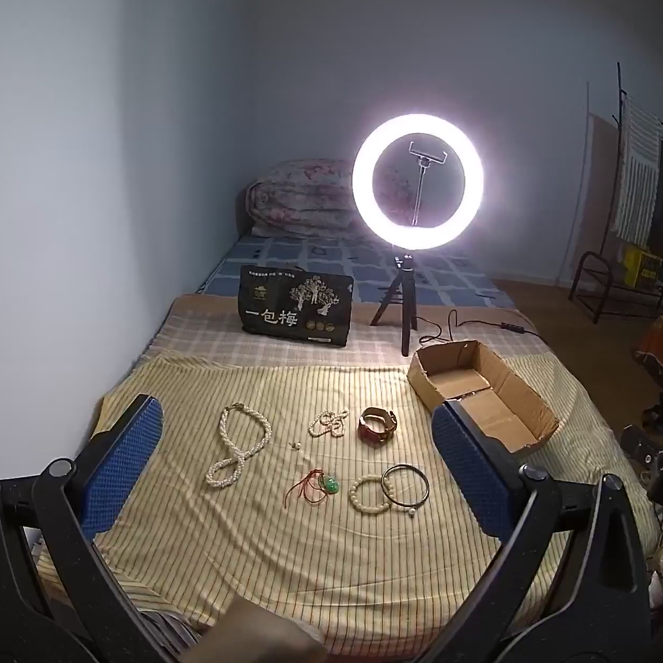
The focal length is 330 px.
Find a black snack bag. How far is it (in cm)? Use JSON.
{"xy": [291, 303], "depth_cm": 66.9}
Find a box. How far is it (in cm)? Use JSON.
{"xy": [507, 409], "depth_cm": 48.4}
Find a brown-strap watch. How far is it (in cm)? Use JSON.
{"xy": [371, 435], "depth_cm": 45.1}
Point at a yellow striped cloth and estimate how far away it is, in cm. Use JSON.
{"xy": [379, 582], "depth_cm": 26.2}
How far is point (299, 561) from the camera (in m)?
0.29
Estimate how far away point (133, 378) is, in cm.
53.8
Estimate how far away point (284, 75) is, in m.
1.41
